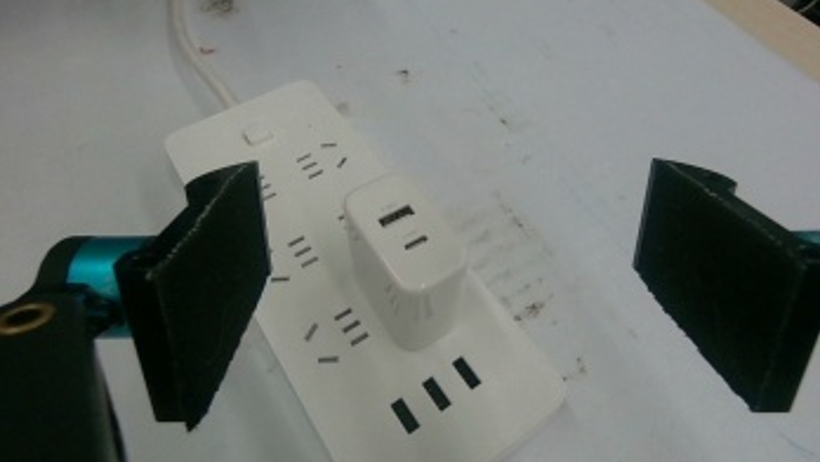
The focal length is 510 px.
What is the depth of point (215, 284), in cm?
8.7
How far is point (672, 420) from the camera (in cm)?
21.2
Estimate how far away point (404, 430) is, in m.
0.18
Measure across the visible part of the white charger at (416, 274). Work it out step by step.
Real span ≈ 6.2 cm
Endpoints: (361, 186), (450, 328)
Apparent span = √((450 − 361)² + (328 − 186)²) = 168 px
